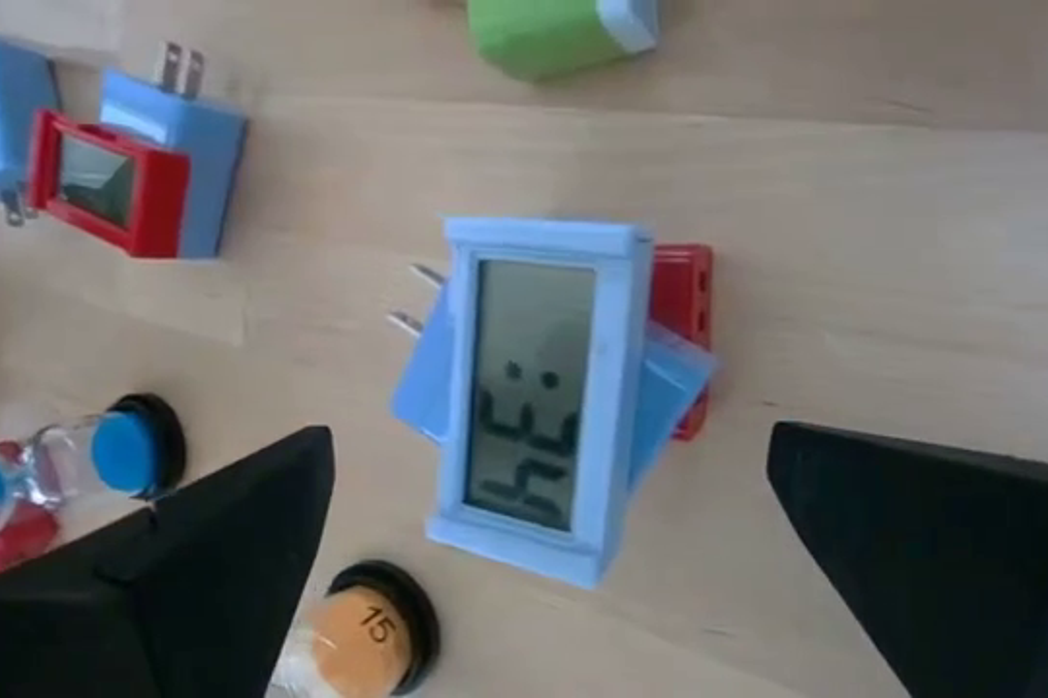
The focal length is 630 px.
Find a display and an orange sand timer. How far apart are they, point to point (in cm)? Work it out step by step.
Display: pixel (532, 396), depth ≈ 11.3 cm
Orange sand timer: pixel (367, 621), depth ≈ 19.8 cm
Gap in the image plane ≈ 9.1 cm
Depth gap = 19.8 - 11.3 = 8.5 cm
Straight-line distance = √(gap in the image plane² + depth gap²) = √(9.1² + 8.5²) = 12.5 cm
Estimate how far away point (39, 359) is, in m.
0.304
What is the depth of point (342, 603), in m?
0.203
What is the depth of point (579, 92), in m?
0.171
